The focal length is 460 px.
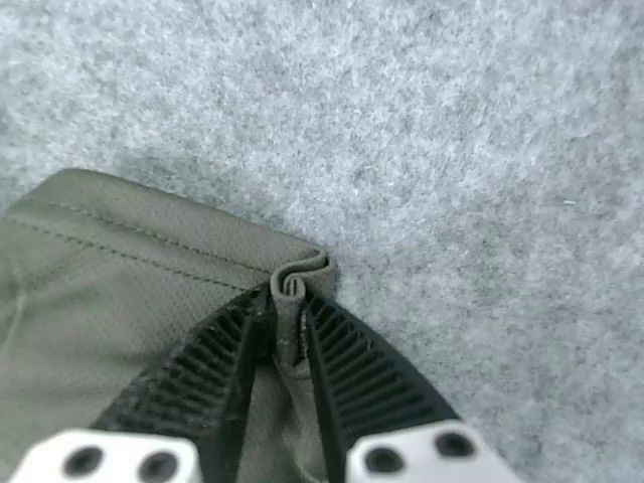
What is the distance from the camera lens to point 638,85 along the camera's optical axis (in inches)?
5.45

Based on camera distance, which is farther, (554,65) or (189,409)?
(554,65)

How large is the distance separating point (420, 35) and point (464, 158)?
0.039 m

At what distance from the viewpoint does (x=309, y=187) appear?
146 millimetres

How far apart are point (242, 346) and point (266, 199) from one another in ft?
0.179

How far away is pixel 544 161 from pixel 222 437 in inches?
4.79

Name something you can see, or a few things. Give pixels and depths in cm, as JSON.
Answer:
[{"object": "shirt", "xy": [121, 282], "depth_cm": 13.3}]

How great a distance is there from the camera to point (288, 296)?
0.129 m

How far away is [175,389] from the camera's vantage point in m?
0.093

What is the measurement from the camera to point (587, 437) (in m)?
0.157

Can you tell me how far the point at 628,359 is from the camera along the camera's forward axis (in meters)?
0.151

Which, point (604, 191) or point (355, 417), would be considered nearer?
point (355, 417)

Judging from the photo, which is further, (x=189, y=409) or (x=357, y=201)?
(x=357, y=201)

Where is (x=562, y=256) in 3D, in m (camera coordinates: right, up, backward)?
(0.079, -0.007, -0.147)

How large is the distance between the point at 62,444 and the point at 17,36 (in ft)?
0.414

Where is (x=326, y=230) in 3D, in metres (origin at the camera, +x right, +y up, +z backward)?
(0.003, 0.001, -0.148)

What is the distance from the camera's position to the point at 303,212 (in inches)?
5.80

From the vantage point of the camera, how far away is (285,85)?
0.140 m
